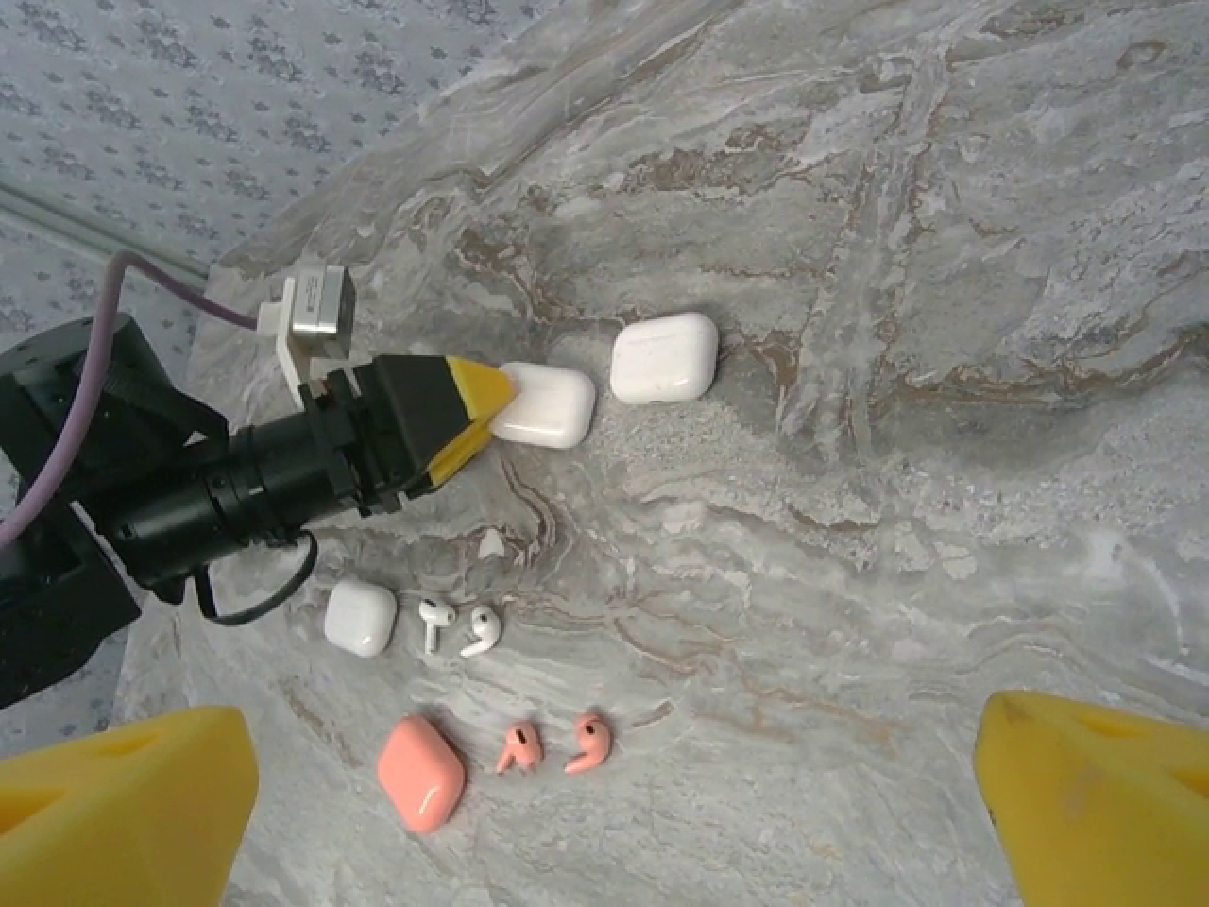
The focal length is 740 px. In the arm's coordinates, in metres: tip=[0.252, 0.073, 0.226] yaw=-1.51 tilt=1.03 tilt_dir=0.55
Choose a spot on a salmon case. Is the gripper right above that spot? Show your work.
Salmon case: at (420, 771)
Spot straight below the gripper: (1006, 754)
Gap right in the picture ≈ -0.283 m
Gap up in the picture ≈ 0.000 m
Picture right, in the arm's axes = (cos(yaw), sin(yaw)) = (cos(-1.51), sin(-1.51)) = (0.061, -0.998)
Picture up, in the arm's axes = (-sin(yaw), cos(yaw)) = (0.998, 0.061)
Move = gap right × picture right + gap up × picture up = -0.283 × (0.061, -0.998) + 0.000 × (0.998, 0.061) = (-0.017, 0.282) m
Target = tip + move = (0.252, 0.073) + (-0.017, 0.282) = (0.235, 0.355) m
Length of the move = √((-0.017)² + 0.282²) = 0.283 m
Lined up (within 0.02 m)? 0.283 ≥ 0.02, so no
